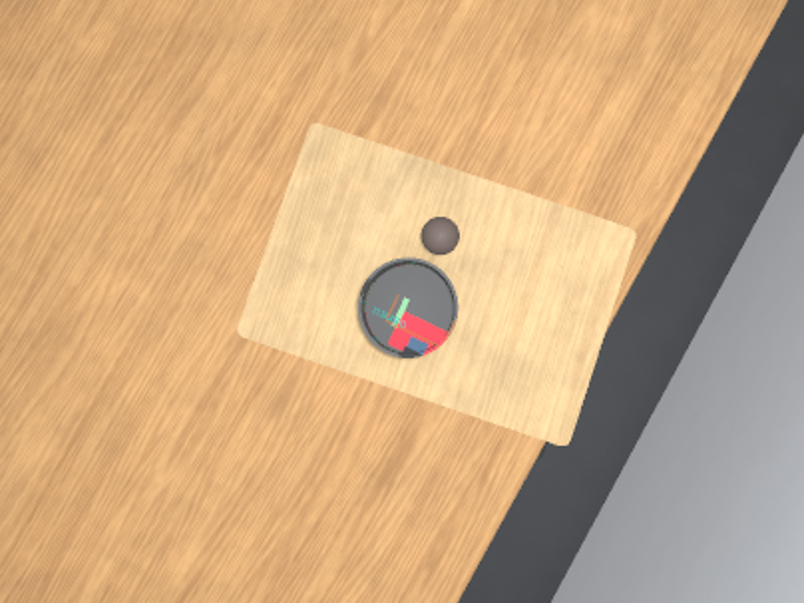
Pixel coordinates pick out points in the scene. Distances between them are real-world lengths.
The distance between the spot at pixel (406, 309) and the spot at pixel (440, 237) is 0.09 m.
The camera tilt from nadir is 3°.
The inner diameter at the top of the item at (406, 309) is 0.10 m.
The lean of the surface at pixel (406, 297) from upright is 90°.
